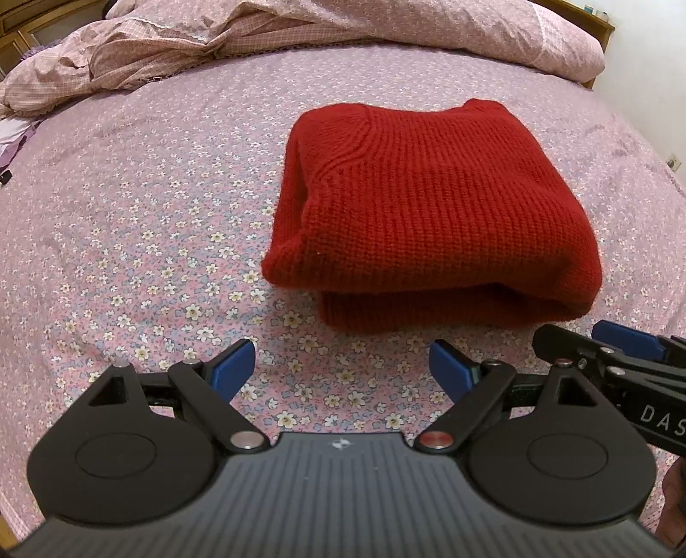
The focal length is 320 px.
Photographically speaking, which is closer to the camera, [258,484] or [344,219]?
[258,484]

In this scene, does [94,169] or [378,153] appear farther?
[94,169]

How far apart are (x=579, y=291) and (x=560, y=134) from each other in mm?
381

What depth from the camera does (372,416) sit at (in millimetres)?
172

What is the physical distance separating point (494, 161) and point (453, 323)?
0.11 m

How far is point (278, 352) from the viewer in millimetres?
192

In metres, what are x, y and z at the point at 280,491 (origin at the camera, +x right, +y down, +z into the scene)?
(-0.011, 0.039, 0.046)

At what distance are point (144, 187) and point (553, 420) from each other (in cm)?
36.2

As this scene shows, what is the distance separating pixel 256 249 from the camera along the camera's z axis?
0.24 meters

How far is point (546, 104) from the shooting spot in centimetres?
45.9

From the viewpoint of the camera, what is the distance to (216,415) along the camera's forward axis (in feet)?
0.22

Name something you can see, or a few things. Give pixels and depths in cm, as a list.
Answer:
- red knitted sweater (433, 214): 15.1 cm
- flowered pink bed sheet (142, 223): 25.1 cm
- crumpled pink duvet (299, 34): 52.2 cm

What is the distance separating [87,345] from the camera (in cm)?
17.5

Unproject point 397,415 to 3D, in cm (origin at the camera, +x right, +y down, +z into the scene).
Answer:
(3.2, 8.5, 17.2)

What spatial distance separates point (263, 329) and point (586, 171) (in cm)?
43.7

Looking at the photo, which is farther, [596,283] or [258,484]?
[596,283]

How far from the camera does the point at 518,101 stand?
44.4cm

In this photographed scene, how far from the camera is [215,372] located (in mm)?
98
